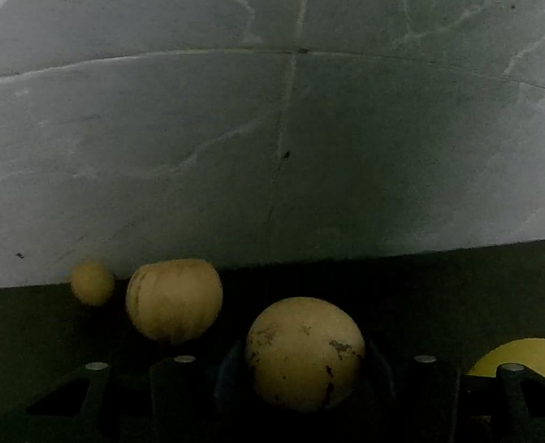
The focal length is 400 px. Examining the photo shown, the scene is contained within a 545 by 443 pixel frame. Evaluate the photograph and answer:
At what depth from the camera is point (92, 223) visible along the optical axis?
19.1 centimetres

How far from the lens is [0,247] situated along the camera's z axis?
18.9 cm

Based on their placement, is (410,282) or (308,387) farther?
(410,282)

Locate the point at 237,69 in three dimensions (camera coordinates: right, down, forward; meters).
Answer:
(-0.014, -0.059, 0.148)

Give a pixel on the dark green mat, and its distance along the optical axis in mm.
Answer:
(490, 284), 232 mm

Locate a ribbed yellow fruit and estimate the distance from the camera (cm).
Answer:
(174, 300), 17.1 cm

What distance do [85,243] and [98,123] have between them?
0.075 metres

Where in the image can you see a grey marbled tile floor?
(301, 117)

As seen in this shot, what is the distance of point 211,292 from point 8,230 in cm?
11.8

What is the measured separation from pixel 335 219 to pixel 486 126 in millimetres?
98

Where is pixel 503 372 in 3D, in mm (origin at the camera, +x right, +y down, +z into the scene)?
(59, 38, 85)

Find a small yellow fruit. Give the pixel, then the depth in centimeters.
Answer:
(92, 283), 18.4 centimeters

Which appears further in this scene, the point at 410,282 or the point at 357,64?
the point at 410,282

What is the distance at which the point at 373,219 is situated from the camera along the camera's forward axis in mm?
223

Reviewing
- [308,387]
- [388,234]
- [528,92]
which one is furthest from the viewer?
[388,234]

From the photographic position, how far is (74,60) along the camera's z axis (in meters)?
0.130

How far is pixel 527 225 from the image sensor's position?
0.254 metres

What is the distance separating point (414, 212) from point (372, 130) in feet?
0.226

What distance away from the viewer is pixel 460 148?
19.4cm

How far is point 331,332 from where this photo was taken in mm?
125

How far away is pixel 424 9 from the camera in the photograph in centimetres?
13.6
